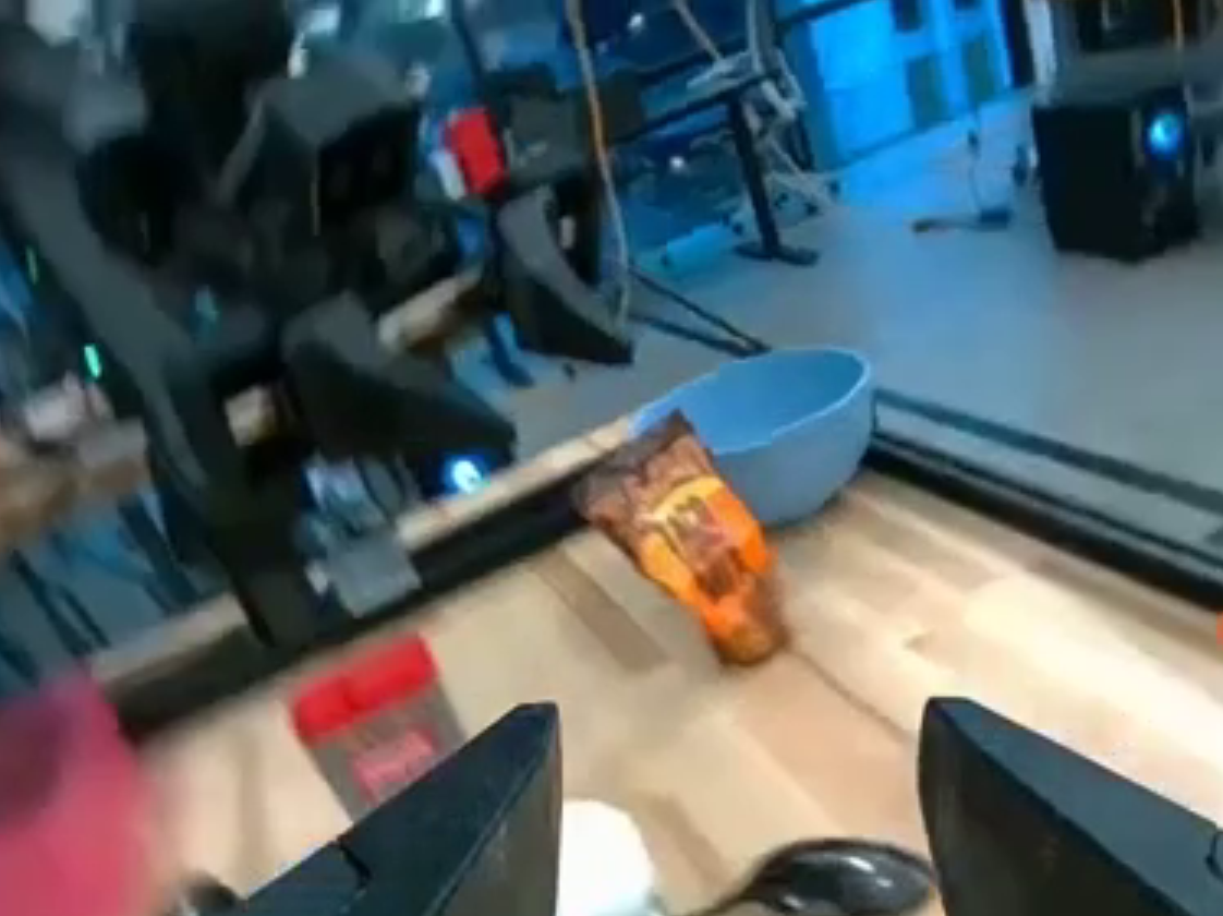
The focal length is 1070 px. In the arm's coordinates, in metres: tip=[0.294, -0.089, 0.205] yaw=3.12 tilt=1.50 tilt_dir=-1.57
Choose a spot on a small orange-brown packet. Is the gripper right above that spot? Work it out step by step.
Small orange-brown packet: at (694, 534)
Spot straight below the gripper: below the image
Offset right in the image: about -0.045 m
Offset up in the image: about 0.384 m
Image right, in the arm's axes = (cos(yaw), sin(yaw)) = (cos(3.12), sin(3.12)) = (-1.000, 0.022)
Image up, in the arm's axes = (-sin(yaw), cos(yaw)) = (-0.022, -1.000)
Move = offset right * image right + offset up * image up = -0.045 * (-1.000, 0.022) + 0.384 * (-0.022, -1.000) = (0.037, -0.385) m
New position = tip + move = (0.294, -0.089) + (0.037, -0.385) = (0.331, -0.474) m
Length of the move = sqrt(0.037^2 + (-0.385)^2) = 0.387 m
Lined up (within 0.02 m)? 0.387 >= 0.02, so no
